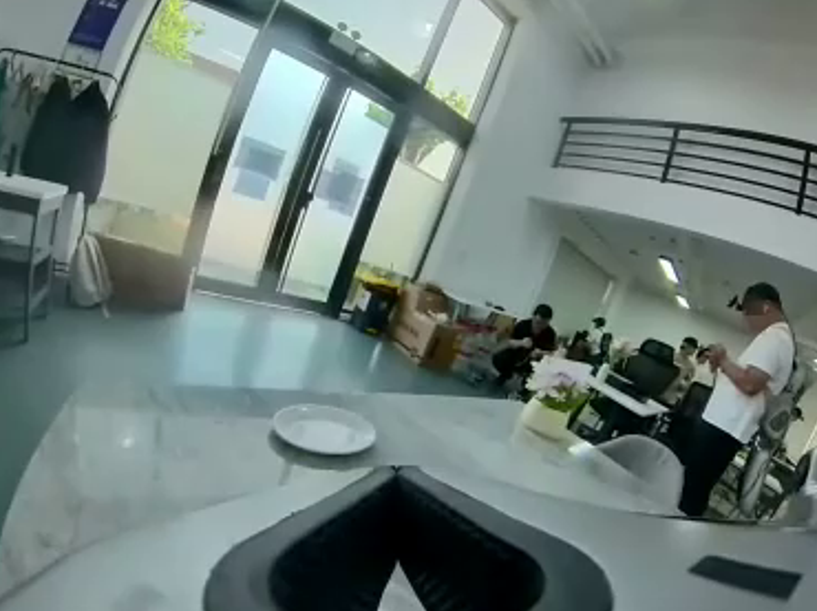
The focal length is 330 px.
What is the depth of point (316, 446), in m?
0.476
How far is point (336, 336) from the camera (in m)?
3.106
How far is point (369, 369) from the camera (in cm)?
269.8
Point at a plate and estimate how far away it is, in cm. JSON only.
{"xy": [325, 431], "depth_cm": 52.8}
